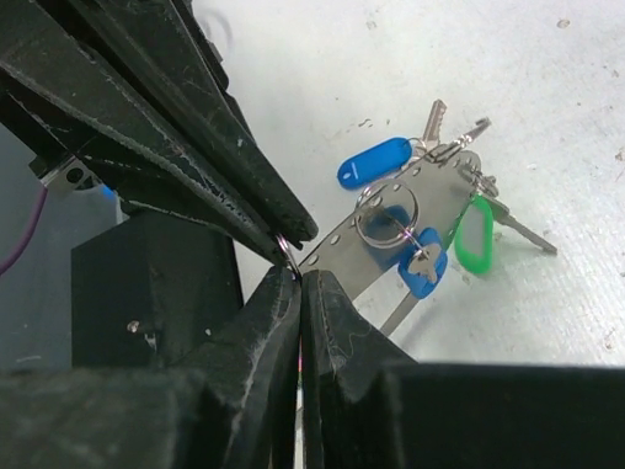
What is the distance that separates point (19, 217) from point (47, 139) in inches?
12.88

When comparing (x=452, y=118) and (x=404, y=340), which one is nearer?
(x=404, y=340)

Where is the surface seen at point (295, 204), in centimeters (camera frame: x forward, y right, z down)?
(14.7, -0.5, -0.8)

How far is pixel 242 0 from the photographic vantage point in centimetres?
45.2

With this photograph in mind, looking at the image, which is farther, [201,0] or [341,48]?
[201,0]

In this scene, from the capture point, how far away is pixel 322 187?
33.9 cm

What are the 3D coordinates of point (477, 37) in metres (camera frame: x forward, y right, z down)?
(0.332, 0.105, -0.124)

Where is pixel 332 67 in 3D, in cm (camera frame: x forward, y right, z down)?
(37.6, 1.4, -11.9)

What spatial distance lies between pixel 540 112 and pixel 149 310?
0.890ft

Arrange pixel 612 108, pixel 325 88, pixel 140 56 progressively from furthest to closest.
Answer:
pixel 325 88, pixel 612 108, pixel 140 56

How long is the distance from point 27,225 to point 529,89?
40.1cm

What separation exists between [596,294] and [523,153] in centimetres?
8.5

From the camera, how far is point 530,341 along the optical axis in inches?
9.96

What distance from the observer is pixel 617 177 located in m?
0.264

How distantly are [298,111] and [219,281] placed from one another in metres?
0.130

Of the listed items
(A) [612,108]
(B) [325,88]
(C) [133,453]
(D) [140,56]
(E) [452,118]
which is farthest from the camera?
(B) [325,88]

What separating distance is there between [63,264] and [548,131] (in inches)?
13.96

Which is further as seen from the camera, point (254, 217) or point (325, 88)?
point (325, 88)

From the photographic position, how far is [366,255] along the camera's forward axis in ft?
0.590

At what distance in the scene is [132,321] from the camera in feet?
1.167

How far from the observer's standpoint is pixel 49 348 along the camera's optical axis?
1.263ft

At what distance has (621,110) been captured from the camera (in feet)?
0.906

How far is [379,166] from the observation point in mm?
322
